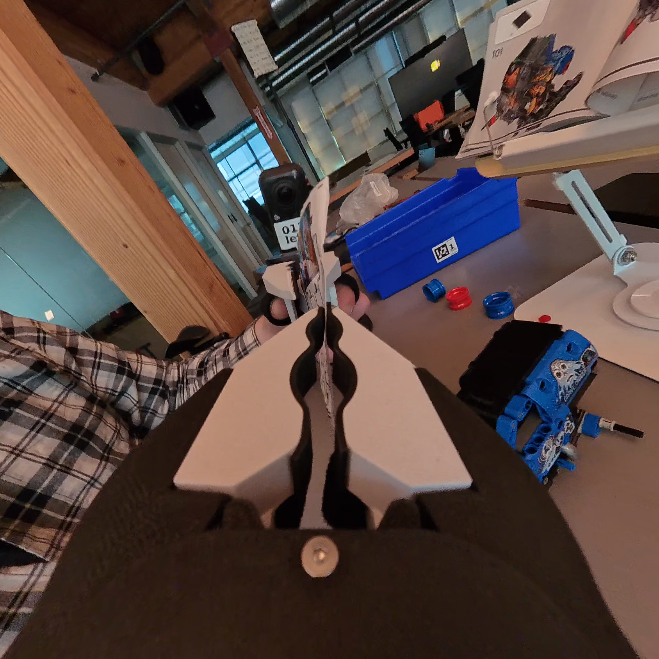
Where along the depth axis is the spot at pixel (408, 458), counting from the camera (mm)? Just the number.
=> 68
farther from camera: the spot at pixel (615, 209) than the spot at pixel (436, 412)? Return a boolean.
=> true
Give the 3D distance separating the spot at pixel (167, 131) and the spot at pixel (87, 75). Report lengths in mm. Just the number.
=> 1291
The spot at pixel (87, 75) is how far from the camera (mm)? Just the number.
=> 3279
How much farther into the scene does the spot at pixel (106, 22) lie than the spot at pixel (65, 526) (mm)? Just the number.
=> 3241
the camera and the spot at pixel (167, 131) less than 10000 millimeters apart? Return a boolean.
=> true
